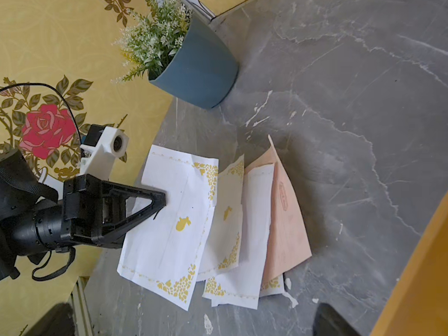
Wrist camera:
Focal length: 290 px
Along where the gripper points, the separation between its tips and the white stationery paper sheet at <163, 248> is 156 mm.
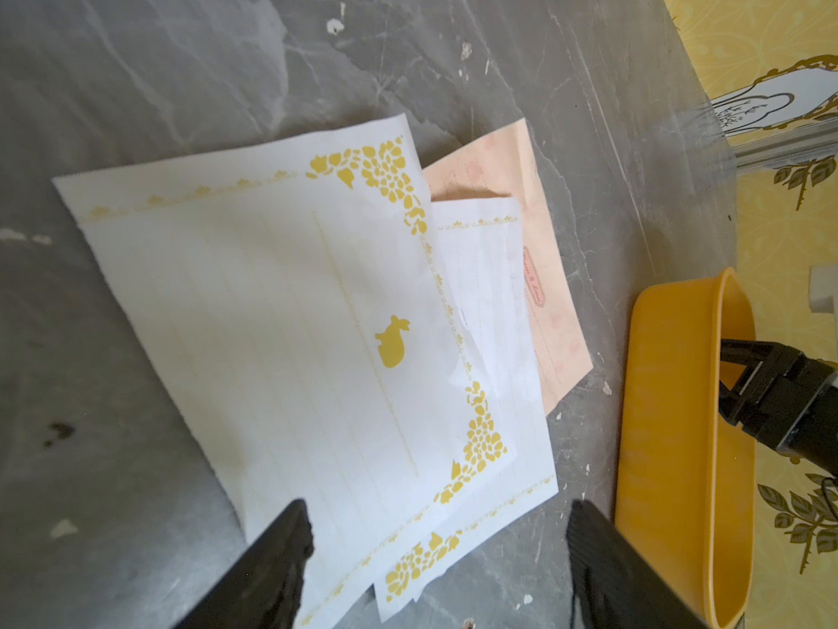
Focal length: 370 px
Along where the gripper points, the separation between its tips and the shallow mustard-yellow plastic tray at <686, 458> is 111 mm.
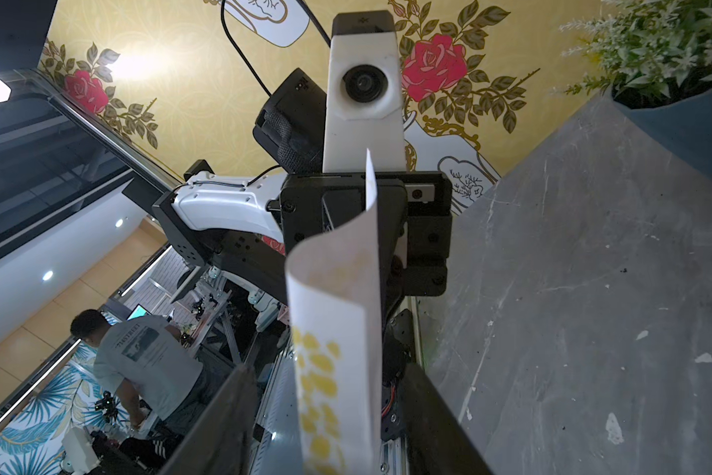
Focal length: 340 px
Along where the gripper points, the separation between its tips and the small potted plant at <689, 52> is 194 mm.
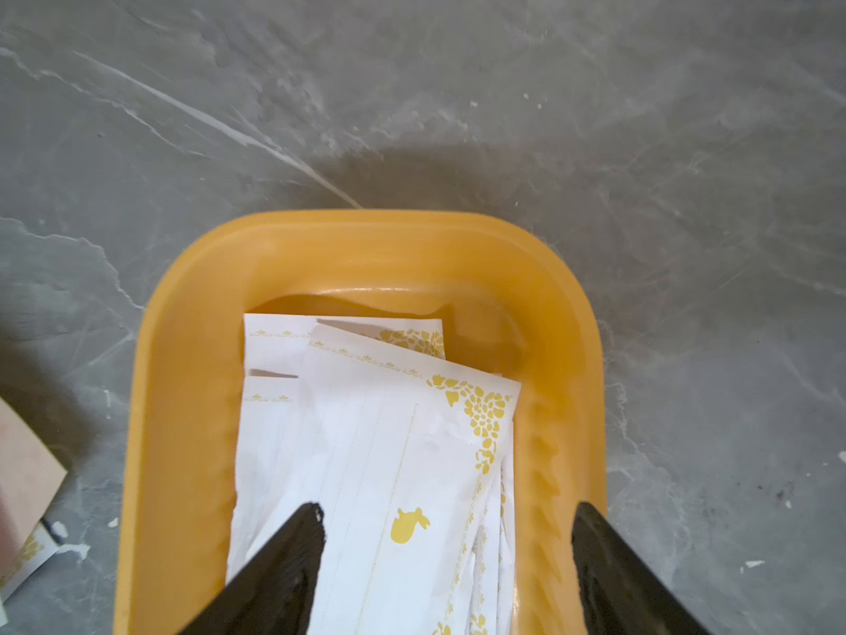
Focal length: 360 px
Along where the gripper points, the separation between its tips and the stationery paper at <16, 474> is 68 mm.
